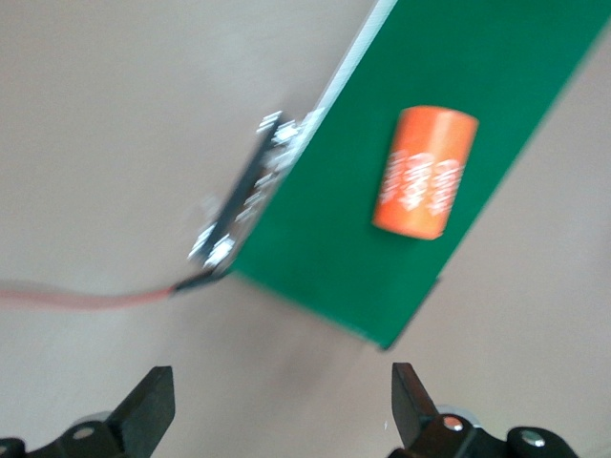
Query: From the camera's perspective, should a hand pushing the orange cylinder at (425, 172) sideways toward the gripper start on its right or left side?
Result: Right.
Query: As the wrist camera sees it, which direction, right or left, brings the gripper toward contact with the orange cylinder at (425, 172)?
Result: Right.
